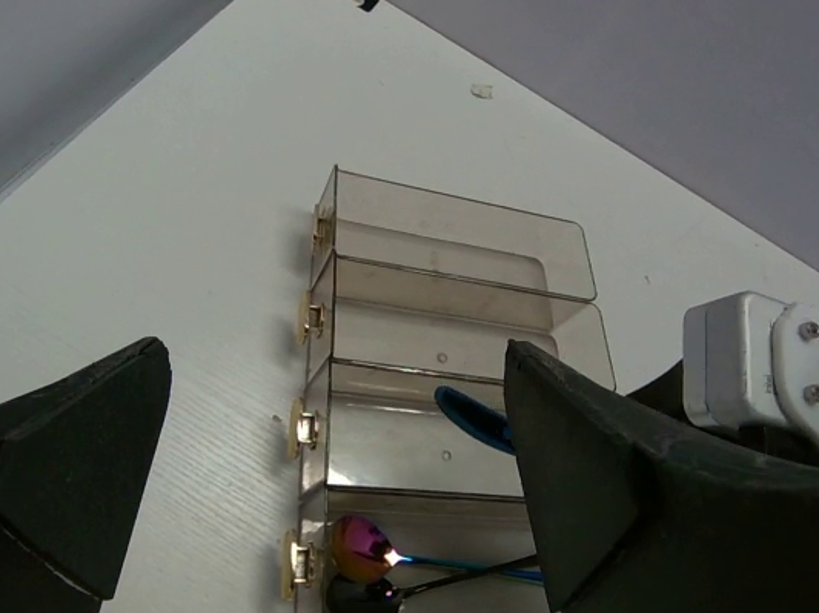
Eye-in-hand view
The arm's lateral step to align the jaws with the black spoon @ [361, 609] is 1 cm to the right.
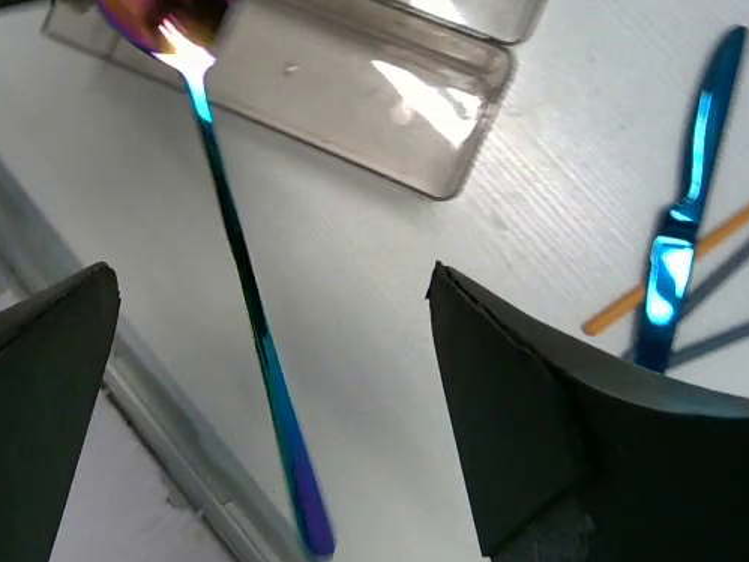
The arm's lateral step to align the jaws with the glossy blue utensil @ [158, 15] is 3 cm to the left.
